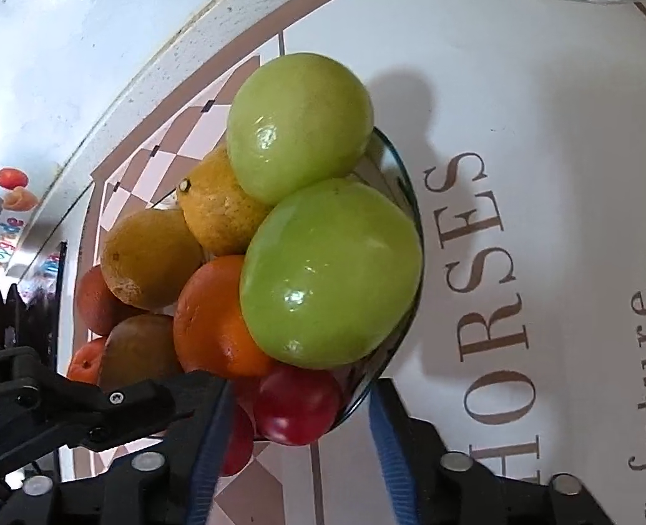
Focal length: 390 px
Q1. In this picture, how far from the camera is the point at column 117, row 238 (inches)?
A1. Maybe 7.6 inches.

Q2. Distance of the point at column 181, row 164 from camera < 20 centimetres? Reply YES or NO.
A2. NO.

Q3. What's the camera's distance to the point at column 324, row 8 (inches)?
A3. Close to 9.6 inches.

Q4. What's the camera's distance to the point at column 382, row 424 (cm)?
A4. It's 10.1 centimetres away.

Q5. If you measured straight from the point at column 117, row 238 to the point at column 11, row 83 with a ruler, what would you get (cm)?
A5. Around 28.9 centimetres, point to point.

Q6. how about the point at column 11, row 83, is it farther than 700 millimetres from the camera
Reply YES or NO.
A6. NO.

